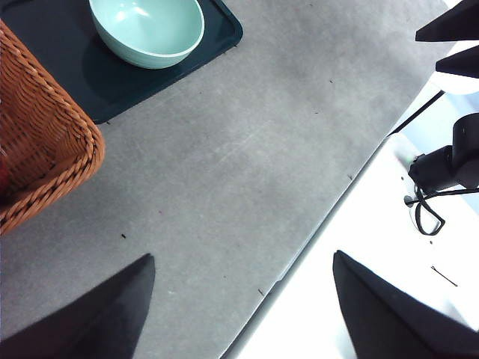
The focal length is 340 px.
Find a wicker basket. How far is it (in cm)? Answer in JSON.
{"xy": [46, 149], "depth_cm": 31.9}
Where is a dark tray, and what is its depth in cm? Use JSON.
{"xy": [216, 34], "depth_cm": 46.6}
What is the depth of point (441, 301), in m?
0.486
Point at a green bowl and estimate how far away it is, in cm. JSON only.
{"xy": [147, 31], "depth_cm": 42.1}
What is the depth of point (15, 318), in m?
0.276
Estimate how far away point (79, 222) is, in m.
0.320
